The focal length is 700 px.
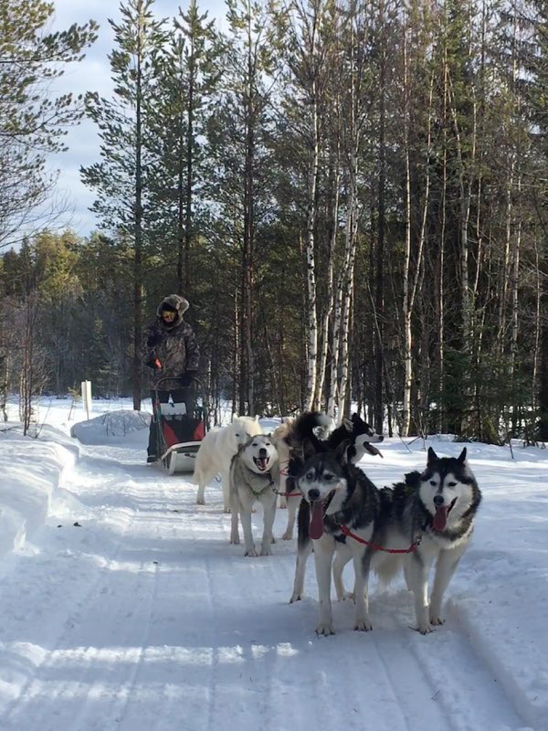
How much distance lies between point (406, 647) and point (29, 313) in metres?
9.62

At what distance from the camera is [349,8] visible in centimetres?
1421

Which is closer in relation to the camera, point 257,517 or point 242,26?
point 257,517

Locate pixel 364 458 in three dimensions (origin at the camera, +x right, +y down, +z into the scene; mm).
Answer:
(1375, 1403, 10625)

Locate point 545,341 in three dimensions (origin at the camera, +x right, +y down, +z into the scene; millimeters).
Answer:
(6946, -619, 17953)

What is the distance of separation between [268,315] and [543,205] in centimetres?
1160

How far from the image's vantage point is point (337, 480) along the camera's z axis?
13.8 feet

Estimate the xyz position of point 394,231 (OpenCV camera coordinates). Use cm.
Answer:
(383, -426, 2238)

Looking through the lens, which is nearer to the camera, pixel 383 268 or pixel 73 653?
pixel 73 653

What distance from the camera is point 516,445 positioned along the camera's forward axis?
530 inches

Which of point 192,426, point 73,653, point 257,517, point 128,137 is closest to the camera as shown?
point 73,653

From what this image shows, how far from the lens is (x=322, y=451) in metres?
4.45

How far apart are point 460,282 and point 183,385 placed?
1168 cm

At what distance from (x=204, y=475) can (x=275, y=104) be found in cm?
1142

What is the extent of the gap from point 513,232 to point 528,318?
2760 millimetres

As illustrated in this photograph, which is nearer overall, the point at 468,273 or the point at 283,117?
the point at 283,117

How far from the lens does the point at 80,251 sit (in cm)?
2267

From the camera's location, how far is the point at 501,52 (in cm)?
1628

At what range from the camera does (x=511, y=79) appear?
16469 mm

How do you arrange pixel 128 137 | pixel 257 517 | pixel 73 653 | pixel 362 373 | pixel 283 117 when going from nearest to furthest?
1. pixel 73 653
2. pixel 257 517
3. pixel 283 117
4. pixel 128 137
5. pixel 362 373

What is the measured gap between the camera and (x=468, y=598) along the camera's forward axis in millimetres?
4238

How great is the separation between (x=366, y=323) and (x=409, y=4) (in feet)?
37.8

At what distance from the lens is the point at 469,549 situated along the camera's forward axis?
5195 millimetres
